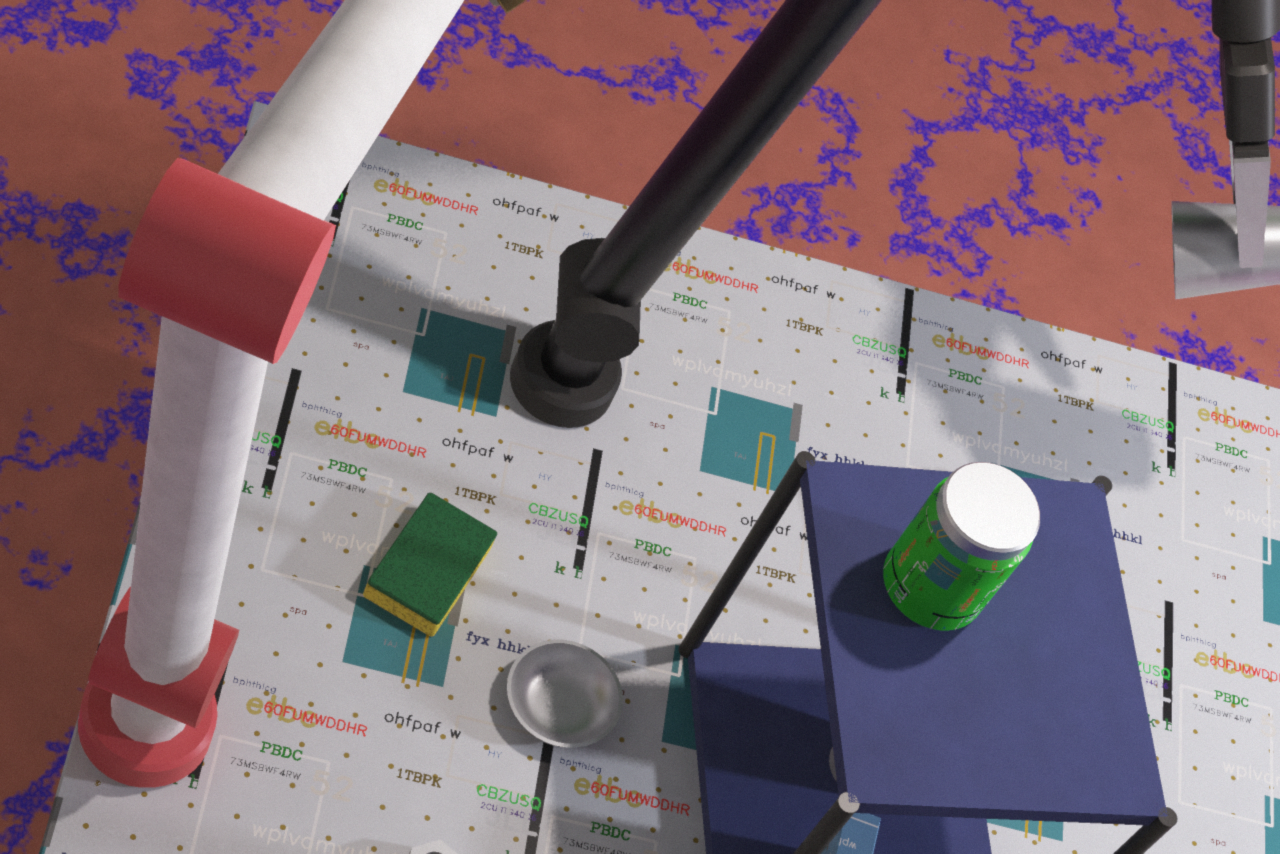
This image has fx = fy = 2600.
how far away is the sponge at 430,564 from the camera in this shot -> 6.5 feet
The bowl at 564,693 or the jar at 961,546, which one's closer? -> the jar
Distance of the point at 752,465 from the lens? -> 7.0 feet
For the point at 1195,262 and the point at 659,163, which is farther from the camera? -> the point at 659,163
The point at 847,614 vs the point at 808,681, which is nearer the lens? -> the point at 847,614
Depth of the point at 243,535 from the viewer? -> 6.5 feet
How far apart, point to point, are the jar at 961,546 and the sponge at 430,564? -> 1.6 feet
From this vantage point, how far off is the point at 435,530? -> 6.5 feet
